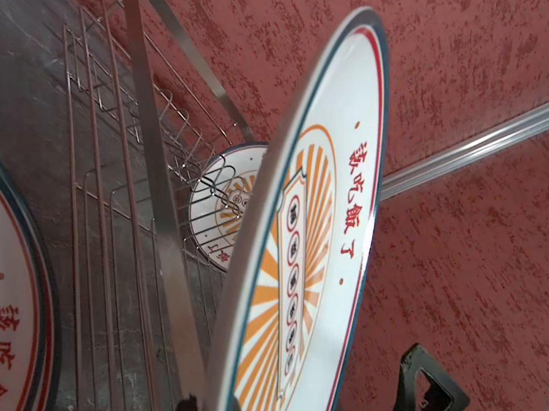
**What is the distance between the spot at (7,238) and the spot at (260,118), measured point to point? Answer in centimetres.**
Straight line: 55.3 centimetres.

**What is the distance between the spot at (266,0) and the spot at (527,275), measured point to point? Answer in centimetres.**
Straight line: 63.9 centimetres.

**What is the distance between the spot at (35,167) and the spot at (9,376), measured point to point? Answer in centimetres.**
Straight line: 15.9 centimetres.

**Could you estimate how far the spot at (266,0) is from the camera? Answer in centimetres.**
Maybe 53.9 centimetres.

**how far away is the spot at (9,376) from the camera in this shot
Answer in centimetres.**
It's roughly 16.3 centimetres from the lens.

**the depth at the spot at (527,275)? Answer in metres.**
It's about 0.793 metres away.

